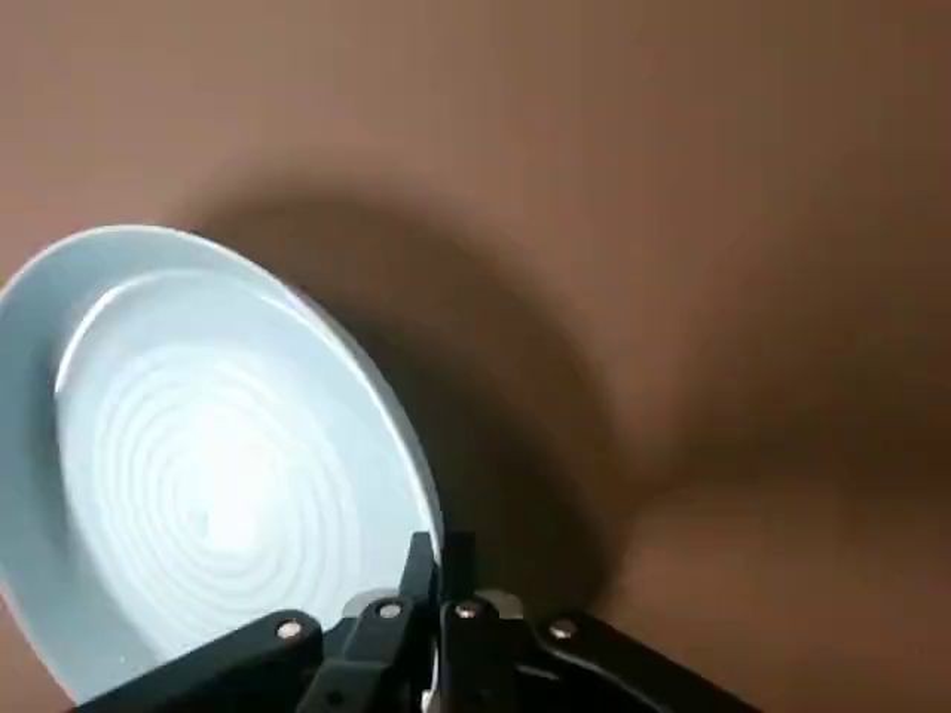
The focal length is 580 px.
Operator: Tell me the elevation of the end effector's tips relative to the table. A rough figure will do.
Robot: The tool tip's height over the table is 2 cm.
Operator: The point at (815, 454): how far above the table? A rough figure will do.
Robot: The point at (815, 454) is 0 cm above the table.
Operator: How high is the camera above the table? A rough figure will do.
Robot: The camera is 14 cm above the table.
